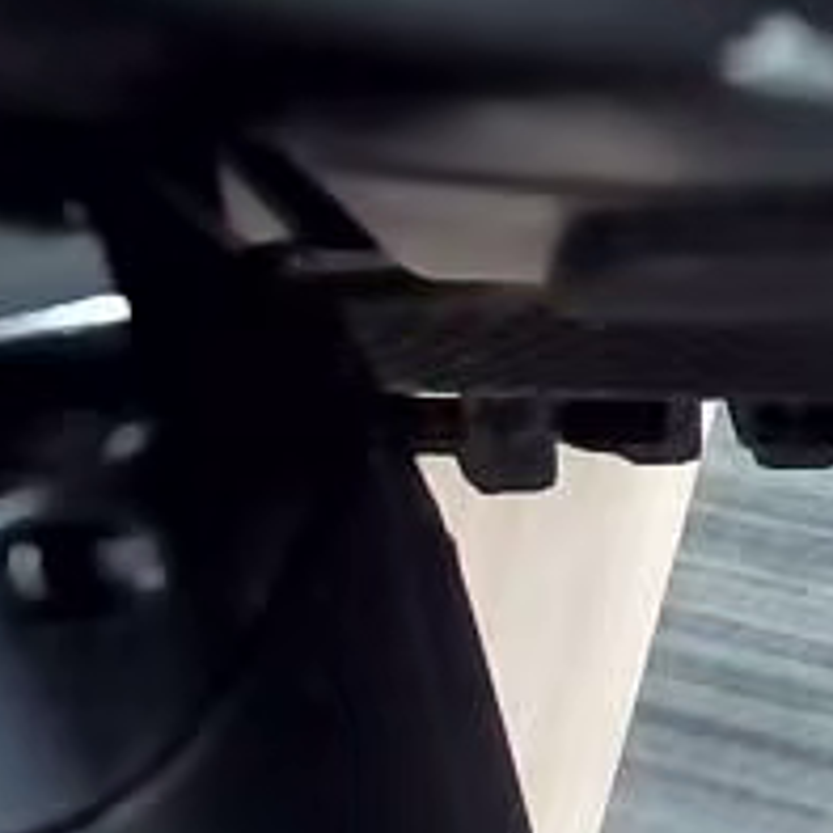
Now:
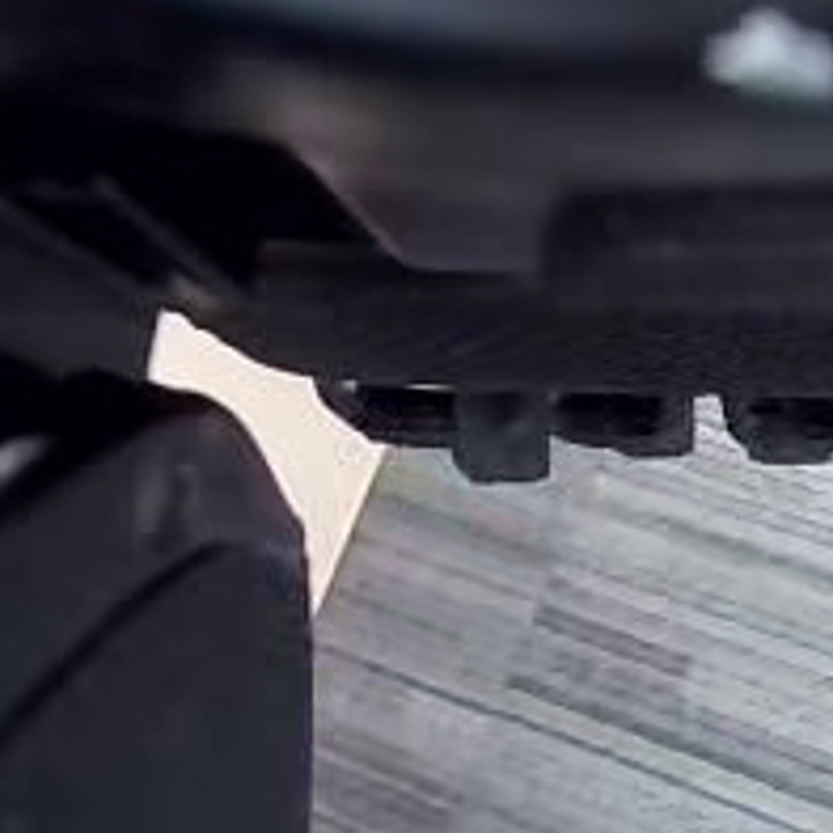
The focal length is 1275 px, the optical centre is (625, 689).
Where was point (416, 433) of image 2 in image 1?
on the gripper
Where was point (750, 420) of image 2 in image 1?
on the gripper
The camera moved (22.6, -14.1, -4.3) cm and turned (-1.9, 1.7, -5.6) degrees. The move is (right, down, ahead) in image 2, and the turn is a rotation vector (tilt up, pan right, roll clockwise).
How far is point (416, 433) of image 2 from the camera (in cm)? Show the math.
Match in image 1: it moves with the camera, so can't triangulate
Depth by eye ≈ 9.4 cm
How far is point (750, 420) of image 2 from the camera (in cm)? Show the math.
Match in image 1: it moves with the camera, so can't triangulate
Depth by eye ≈ 9.4 cm
